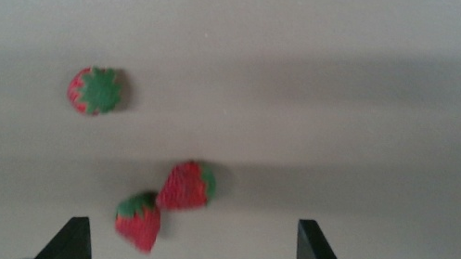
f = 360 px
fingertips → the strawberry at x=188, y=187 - 0.070m
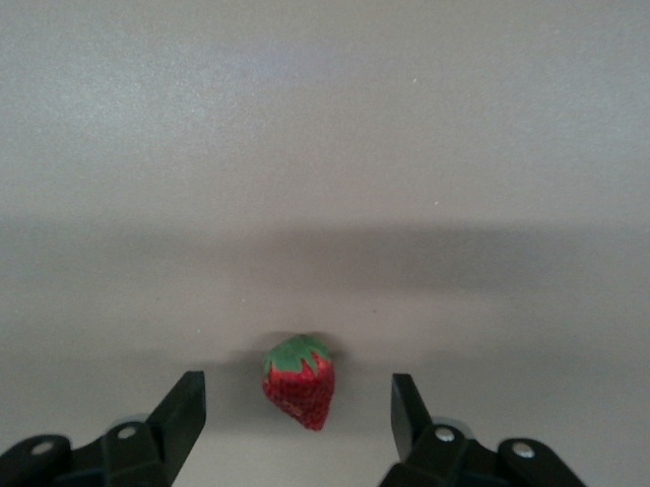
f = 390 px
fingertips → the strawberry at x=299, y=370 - 0.008m
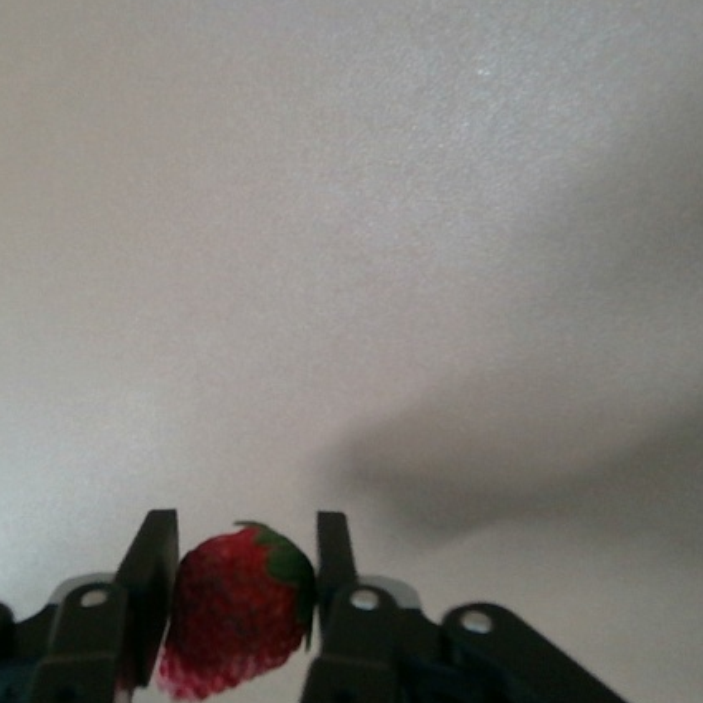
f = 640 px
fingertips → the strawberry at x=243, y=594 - 0.029m
